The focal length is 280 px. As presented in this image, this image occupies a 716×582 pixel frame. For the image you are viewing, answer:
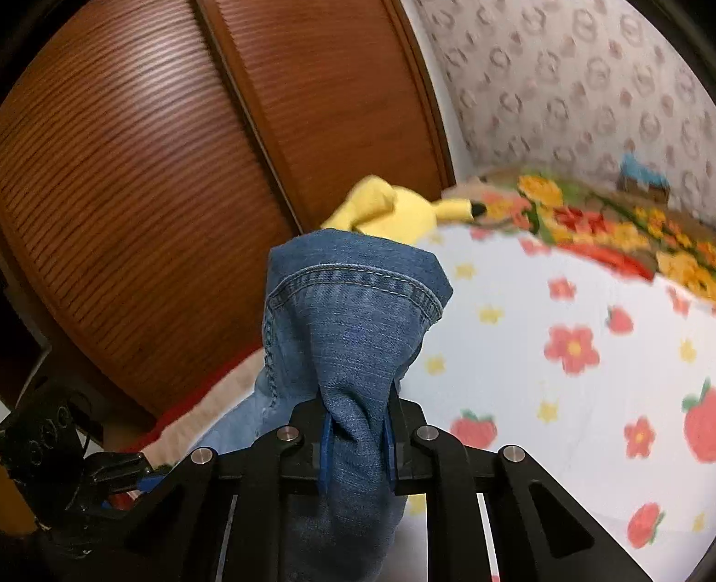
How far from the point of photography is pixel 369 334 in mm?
98

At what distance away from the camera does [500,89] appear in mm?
1326

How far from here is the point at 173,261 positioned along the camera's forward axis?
0.553 meters

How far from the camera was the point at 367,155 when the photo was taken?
821 mm

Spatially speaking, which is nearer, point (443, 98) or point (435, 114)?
point (435, 114)

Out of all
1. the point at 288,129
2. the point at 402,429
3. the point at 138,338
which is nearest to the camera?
the point at 402,429

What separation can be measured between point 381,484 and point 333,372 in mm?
41

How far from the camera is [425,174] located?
102.6 cm

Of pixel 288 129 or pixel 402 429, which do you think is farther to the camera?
pixel 288 129

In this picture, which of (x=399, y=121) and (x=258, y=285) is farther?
(x=399, y=121)

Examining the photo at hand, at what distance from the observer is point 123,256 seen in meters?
0.467

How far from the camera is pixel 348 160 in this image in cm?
78.3

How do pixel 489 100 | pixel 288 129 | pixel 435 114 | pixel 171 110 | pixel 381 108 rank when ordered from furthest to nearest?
pixel 489 100
pixel 435 114
pixel 381 108
pixel 288 129
pixel 171 110

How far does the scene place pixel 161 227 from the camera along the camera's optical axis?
514mm

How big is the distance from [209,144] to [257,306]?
43.0cm

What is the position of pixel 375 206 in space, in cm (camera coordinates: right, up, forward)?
(3.7, 17.5, 58.6)

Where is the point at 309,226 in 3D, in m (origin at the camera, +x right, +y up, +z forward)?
(-0.130, 0.175, 0.759)

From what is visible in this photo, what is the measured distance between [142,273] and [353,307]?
626 millimetres

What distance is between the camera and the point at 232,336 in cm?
70.3

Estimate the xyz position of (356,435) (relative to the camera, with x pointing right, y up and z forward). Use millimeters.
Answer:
(0, -45, 83)

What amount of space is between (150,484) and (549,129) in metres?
2.106

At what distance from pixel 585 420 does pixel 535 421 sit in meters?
0.049

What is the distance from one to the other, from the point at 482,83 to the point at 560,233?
1329mm
